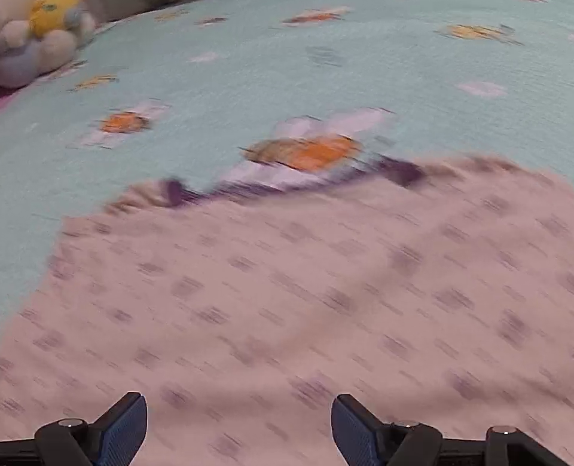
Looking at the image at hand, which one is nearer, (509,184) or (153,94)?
(509,184)

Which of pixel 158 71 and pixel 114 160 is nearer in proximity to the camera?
pixel 114 160

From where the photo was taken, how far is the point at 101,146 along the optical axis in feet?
1.82

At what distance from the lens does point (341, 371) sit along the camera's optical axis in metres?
0.21

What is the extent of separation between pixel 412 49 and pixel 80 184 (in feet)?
1.63

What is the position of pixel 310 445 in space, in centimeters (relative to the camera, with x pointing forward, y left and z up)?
(19.5, -1.3, -10.0)

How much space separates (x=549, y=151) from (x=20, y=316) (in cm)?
48.0

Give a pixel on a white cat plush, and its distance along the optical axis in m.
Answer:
[3, 8], 0.970 m

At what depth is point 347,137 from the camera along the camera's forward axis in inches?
17.22

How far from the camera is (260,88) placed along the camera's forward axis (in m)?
0.58

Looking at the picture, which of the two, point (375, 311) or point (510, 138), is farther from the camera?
point (510, 138)

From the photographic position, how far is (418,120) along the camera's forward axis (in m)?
0.44

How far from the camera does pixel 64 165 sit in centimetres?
54.3

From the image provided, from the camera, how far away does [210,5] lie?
1.24m

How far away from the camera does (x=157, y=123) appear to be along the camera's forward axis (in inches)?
22.43

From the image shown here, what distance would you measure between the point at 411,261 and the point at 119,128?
1.564 feet

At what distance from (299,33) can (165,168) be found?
45.6 centimetres

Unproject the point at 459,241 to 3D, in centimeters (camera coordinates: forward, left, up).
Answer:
(27.2, -11.1, -0.3)
